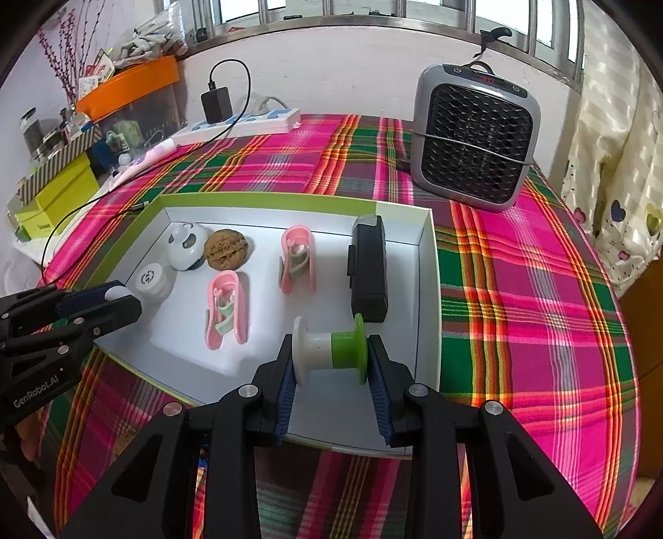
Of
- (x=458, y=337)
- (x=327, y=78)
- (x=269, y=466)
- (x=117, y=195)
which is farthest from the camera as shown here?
(x=327, y=78)

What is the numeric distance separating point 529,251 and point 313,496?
9.83 inches

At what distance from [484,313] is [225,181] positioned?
286mm

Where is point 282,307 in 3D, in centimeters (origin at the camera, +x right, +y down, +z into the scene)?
(-2.9, 1.8, 15.6)

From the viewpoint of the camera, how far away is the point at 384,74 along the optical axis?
373 millimetres

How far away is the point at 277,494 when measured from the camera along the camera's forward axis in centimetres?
8.9

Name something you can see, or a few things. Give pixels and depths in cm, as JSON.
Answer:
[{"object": "white-and-green spool", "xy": [332, 353], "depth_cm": 10.7}, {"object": "grey fan heater", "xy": [473, 137], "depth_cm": 16.6}]

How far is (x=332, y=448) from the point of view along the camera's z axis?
0.077m

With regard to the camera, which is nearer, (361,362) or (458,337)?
(361,362)

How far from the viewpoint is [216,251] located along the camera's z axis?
6.22 inches

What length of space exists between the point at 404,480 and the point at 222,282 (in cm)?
15.4

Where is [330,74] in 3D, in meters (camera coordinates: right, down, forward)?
(0.001, -0.410, 0.395)

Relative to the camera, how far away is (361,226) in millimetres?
160

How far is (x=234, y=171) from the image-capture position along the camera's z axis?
0.277 metres

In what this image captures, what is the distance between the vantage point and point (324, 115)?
0.420m

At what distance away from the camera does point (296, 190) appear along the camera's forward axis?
0.240m

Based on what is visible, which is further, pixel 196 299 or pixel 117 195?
pixel 117 195

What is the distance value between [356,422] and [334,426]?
11 mm
